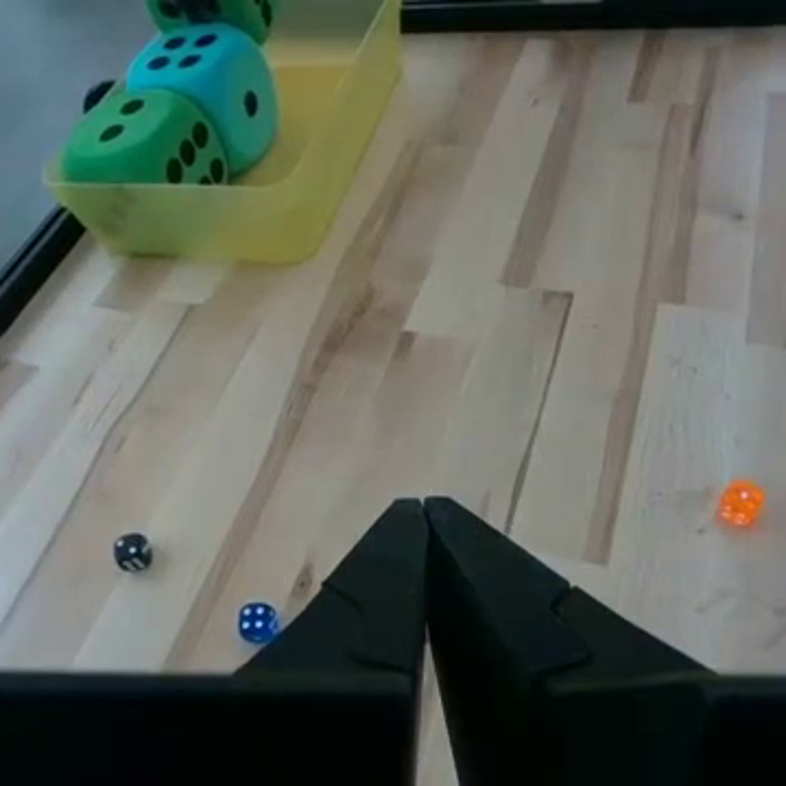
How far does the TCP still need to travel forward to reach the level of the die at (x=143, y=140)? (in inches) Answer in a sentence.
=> Along the gripper's pointing direction, the die at (x=143, y=140) lies ahead of the fingertips by 14 in.
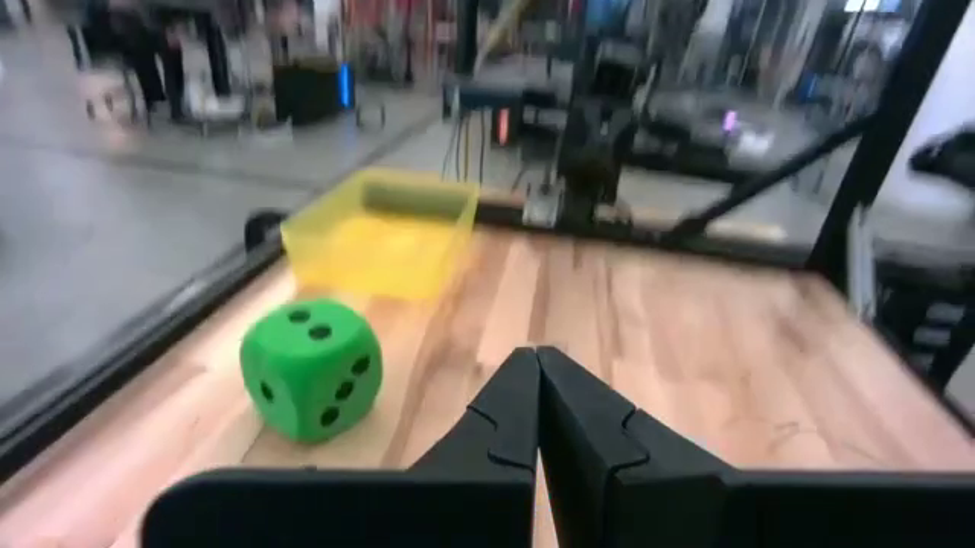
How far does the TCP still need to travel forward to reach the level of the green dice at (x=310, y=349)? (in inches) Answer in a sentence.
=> Along the gripper's pointing direction, the green dice at (x=310, y=349) lies ahead of the fingertips by 8 in.
